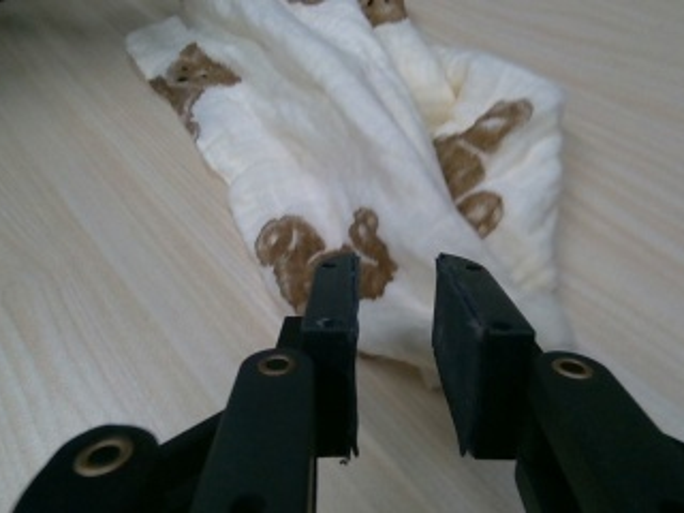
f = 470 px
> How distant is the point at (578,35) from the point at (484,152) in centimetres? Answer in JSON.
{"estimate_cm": 12.6}
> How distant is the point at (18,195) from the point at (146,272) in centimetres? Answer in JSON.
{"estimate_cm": 8.4}
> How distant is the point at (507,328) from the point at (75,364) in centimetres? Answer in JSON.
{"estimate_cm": 15.2}
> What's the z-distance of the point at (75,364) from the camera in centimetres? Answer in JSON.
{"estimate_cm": 16.4}
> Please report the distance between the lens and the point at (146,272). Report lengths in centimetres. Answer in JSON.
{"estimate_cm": 18.2}
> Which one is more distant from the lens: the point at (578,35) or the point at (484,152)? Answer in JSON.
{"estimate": "point at (578,35)"}
